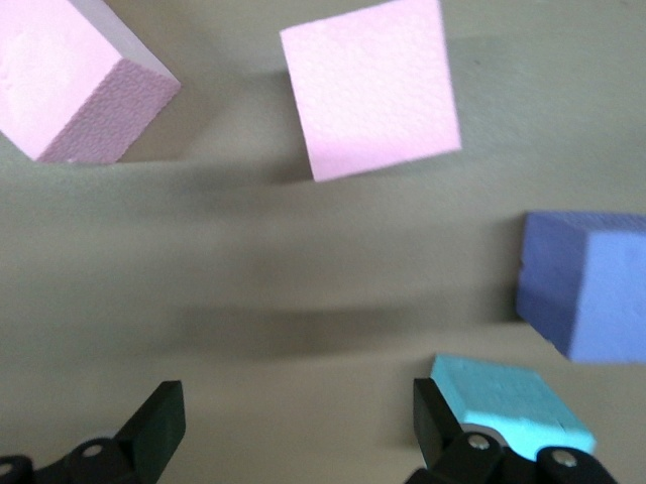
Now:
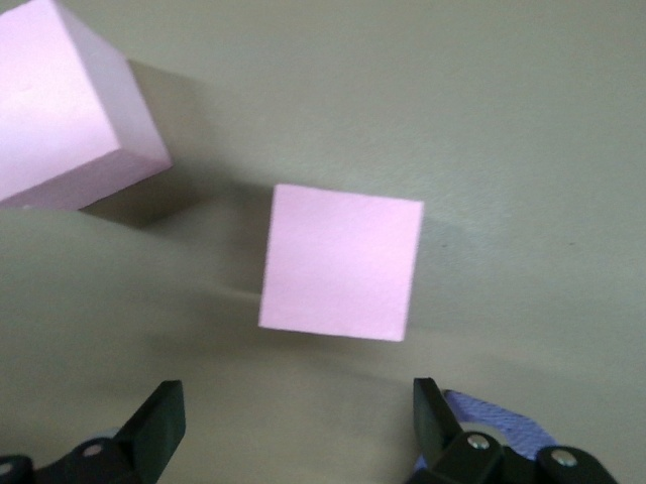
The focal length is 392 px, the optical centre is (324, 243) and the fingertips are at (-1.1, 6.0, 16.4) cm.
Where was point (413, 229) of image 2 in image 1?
[435, 25]
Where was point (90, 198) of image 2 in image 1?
[122, 141]
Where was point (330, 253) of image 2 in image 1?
[357, 83]
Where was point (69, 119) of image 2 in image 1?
[67, 46]
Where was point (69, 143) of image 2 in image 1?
[77, 71]
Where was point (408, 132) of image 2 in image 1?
out of view
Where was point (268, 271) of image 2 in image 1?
[304, 124]
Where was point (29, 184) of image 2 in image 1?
[61, 123]
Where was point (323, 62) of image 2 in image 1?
out of view
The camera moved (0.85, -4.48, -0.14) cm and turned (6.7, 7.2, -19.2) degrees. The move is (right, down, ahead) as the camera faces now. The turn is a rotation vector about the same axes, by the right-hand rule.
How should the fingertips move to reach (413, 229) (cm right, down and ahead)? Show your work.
Same point in image 1: (435, 25)
Lens distortion: small
Without the rotation = (435, 25) rotated by (-6.7, -7.2, 19.2) degrees = (432, 123)
Parallax in y = 123 - 229 = -106 px
Pixels from centre = 123 - 243 = -120 px
Depth = (focal length × move down - pixels from centre × move ahead) / parallax = (392 × (-4.48) - (-120) × (-0.14)) / (-106) = (-1756.16 - 16.8) / (-106) = -1772.96 / (-106) = 16.7 cm
Right of the camera = (x - centre x) × depth / focal length = (413 - 324) × 16.7 / 392 = 3.8 cm
Down from the camera = (y - centre y) × depth / focal length = (229 - 243) × 16.7 / 392 = -0.6 cm
Offset = (right, down, depth) - fingertips = (3.8, -0.6, 16.7) - (-1.1, 6.0, 16.4) = (4.9, -6.6, 0.3) cm
Between the fingers? no
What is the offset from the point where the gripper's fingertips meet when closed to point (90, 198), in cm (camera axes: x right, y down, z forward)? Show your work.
Same point in image 1: (122, 141)
Lens distortion: small
Without the rotation = (122, 141) rotated by (-6.7, -7.2, 19.2) degrees = (105, 112)
Parallax in y = 112 - 198 = -86 px
Pixels from centre = 112 - 243 = -131 px
Depth = (focal length × move down - pixels from centre × move ahead) / parallax = (392 × (-4.48) - (-131) × (-0.14)) / (-86) = (-1756.16 - 18.34) / (-86) = -1774.5 / (-86) = 20.6 cm
Right of the camera = (x - centre x) × depth / focal length = (90 - 324) × 20.6 / 392 = -12.3 cm
Down from the camera = (y - centre y) × depth / focal length = (198 - 243) × 20.6 / 392 = -2.4 cm
Offset = (right, down, depth) - fingertips = (-12.3, -2.4, 20.6) - (-1.1, 6.0, 16.4) = (-11.2, -8.4, 4.2) cm
Between the fingers? no
